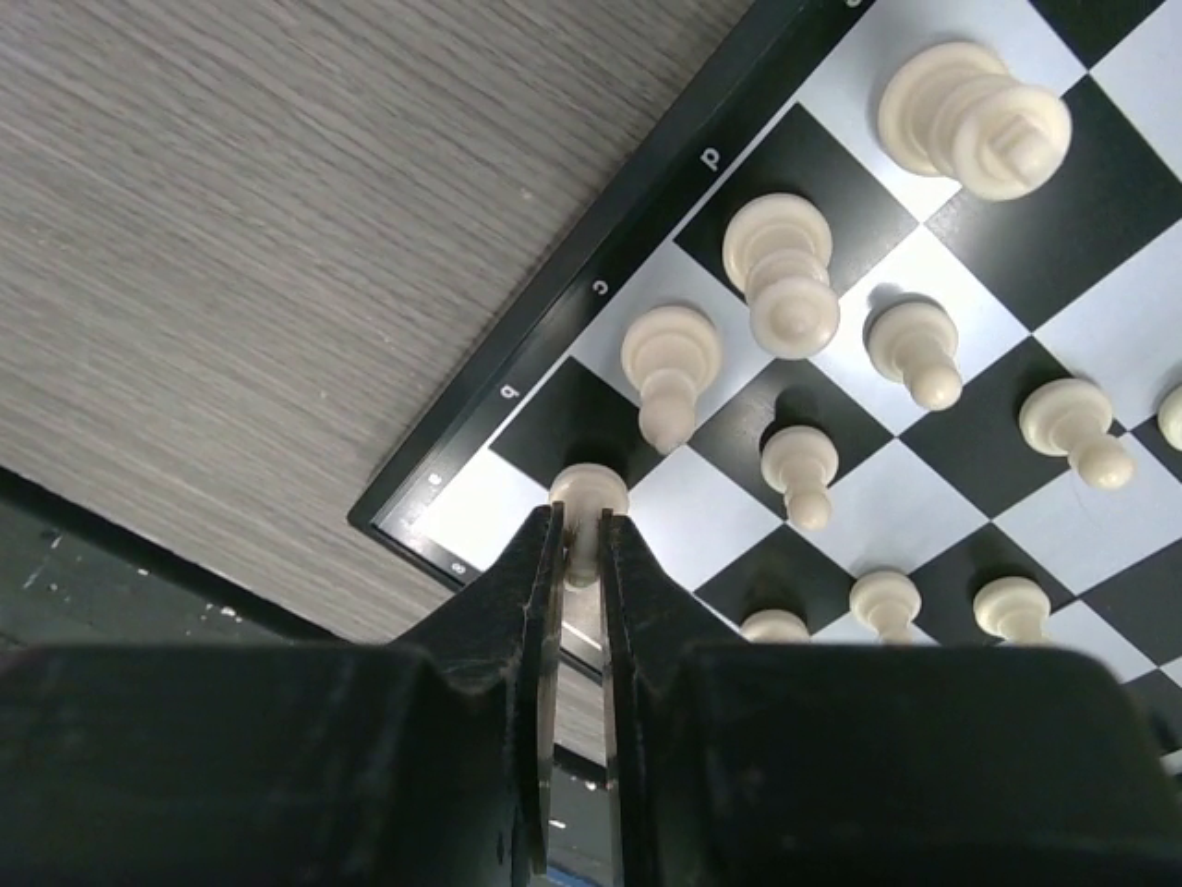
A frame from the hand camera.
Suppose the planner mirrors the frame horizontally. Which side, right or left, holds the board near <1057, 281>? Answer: left
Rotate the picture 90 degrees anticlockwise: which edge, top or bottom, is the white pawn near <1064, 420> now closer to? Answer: top
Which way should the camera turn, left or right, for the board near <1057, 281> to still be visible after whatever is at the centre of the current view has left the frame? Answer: right
